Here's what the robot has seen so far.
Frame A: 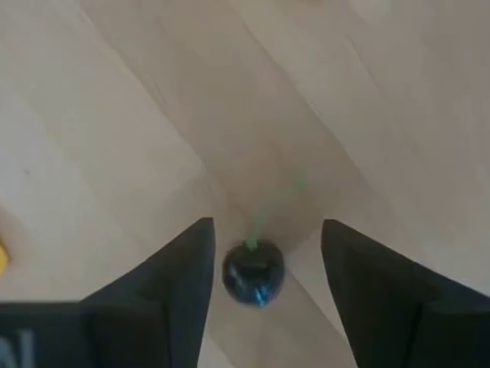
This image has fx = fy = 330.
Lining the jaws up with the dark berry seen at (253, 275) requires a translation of 0.6 cm left and 2.0 cm down.
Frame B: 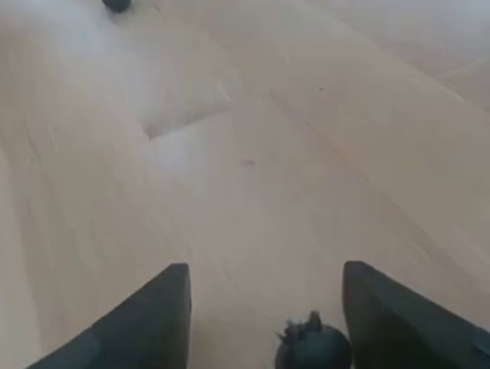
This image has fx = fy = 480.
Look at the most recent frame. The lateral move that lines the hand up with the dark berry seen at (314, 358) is 0.5 cm right.
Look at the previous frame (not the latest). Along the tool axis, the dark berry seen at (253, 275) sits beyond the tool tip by 0.6 cm.
